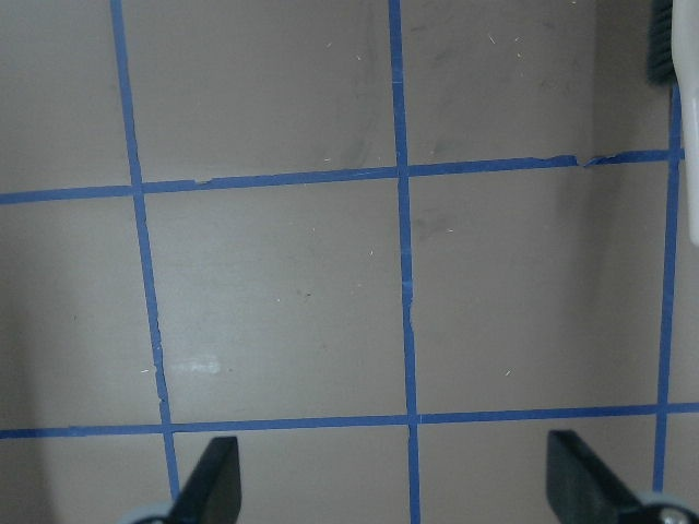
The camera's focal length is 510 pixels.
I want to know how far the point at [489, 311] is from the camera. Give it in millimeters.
473 mm

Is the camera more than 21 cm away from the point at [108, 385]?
yes

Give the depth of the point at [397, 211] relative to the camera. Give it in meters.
0.461 m

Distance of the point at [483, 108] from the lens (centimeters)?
44.2 cm

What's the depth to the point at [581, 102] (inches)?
17.2 in

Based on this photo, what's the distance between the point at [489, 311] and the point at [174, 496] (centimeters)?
37.0 cm

